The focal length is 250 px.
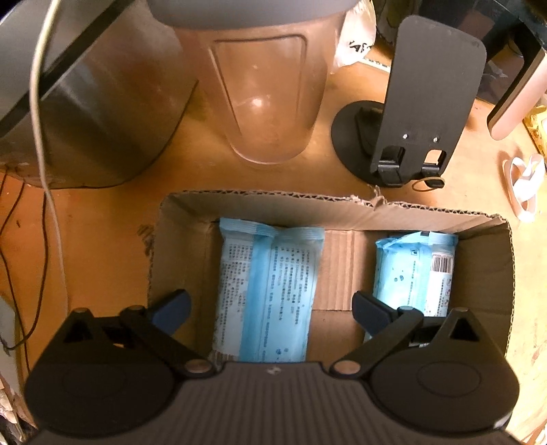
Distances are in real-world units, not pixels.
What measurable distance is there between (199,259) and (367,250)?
0.122m

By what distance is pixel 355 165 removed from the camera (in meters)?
0.185

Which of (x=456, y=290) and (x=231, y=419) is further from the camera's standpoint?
(x=456, y=290)

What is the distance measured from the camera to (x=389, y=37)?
0.180 metres

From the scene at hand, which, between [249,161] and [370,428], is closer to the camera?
[370,428]

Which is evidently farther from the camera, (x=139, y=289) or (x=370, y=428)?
(x=139, y=289)

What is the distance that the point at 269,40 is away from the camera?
6.5cm

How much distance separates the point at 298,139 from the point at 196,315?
14.1cm

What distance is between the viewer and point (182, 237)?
0.151m

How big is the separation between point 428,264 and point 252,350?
13.6 centimetres

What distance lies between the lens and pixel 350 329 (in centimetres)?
17.4

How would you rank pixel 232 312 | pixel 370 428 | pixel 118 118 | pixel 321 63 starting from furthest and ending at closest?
pixel 232 312, pixel 118 118, pixel 321 63, pixel 370 428

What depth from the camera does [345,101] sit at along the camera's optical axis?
19.5 cm

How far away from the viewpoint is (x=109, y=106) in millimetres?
104

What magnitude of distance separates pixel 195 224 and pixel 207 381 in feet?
0.425

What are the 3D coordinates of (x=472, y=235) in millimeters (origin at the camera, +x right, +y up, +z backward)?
(145, 1, -147)

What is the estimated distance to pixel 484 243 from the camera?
0.445 ft

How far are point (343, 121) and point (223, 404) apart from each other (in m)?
0.207

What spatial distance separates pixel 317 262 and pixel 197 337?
0.104 m

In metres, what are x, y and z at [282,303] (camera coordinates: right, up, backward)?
(0.004, -0.042, -0.159)

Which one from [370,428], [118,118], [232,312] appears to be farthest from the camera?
[232,312]

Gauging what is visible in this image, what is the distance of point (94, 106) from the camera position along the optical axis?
0.094 meters

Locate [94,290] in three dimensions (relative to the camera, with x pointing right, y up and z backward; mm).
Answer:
(-167, -49, -185)
